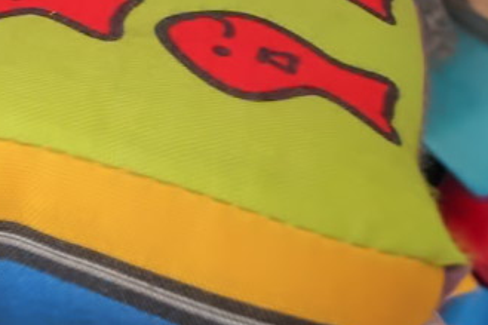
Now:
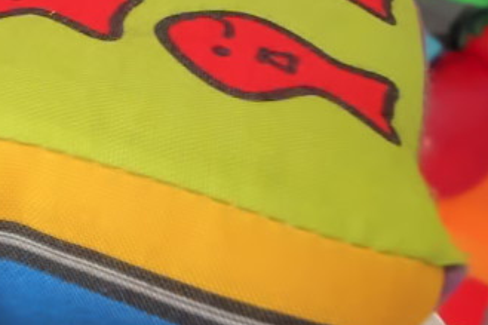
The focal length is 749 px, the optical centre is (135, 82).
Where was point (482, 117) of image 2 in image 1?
out of view
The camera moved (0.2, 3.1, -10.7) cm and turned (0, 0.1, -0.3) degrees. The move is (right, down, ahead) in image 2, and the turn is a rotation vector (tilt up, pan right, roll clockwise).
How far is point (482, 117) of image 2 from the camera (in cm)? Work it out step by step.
Same point in image 1: out of view, so can't triangulate
Estimated depth ≈ 38.5 cm
